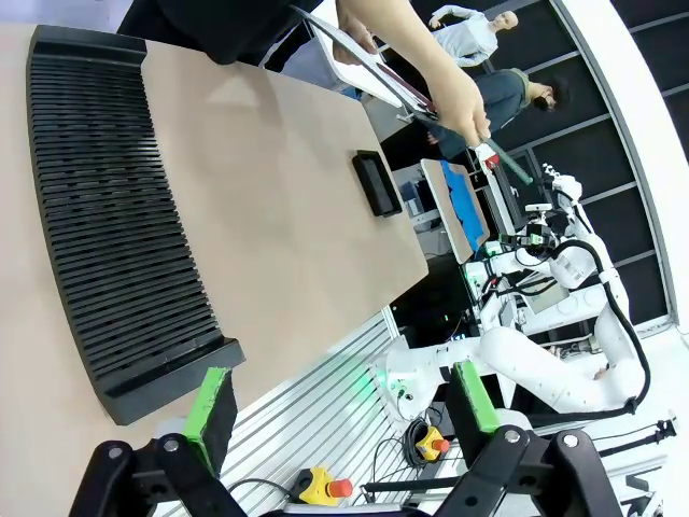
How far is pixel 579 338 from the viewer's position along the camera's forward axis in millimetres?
4441

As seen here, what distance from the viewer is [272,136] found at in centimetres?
73.3

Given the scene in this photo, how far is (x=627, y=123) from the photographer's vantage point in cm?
330.8

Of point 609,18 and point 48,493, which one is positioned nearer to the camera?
point 48,493

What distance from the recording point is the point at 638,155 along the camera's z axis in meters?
3.318

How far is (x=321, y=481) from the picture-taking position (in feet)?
2.186

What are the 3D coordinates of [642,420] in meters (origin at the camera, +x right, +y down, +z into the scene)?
(2.438, 1.276, 2.330)

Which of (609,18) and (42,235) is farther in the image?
(609,18)

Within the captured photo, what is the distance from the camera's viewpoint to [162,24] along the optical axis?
61.1 cm

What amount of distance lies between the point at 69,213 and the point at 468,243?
7.073 feet

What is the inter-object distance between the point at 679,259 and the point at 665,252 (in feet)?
0.664

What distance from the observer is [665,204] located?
3263 millimetres

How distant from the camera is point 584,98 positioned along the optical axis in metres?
3.661

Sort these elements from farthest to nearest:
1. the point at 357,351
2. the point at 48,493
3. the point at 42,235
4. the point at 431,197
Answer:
the point at 431,197, the point at 357,351, the point at 42,235, the point at 48,493

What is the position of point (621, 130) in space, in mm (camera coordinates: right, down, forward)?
(3202, -1539, 3500)

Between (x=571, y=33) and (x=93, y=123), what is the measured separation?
4.879 m

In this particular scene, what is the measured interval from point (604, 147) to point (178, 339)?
4.858 meters
